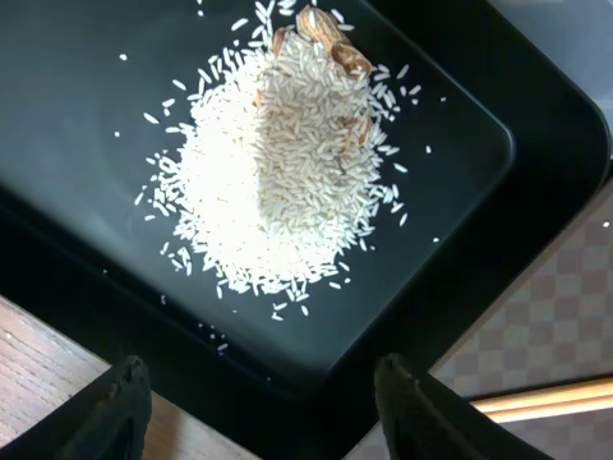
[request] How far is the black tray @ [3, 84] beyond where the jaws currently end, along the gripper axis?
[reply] Around 4.5 inches.
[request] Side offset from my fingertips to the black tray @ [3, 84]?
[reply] 4.3 inches to the left.
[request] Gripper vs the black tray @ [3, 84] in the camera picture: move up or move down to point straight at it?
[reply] Up.
